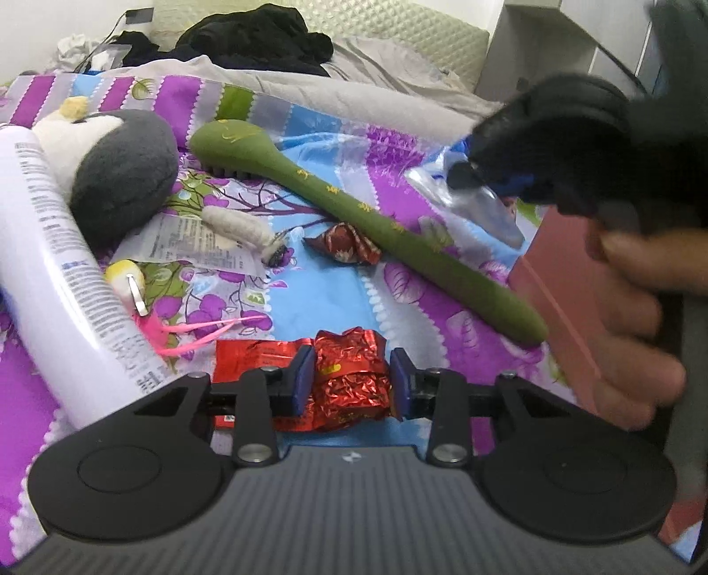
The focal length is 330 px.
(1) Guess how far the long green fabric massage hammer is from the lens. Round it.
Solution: 12 inches
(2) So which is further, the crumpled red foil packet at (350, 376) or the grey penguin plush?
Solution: The grey penguin plush
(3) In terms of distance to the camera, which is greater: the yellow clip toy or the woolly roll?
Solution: The woolly roll
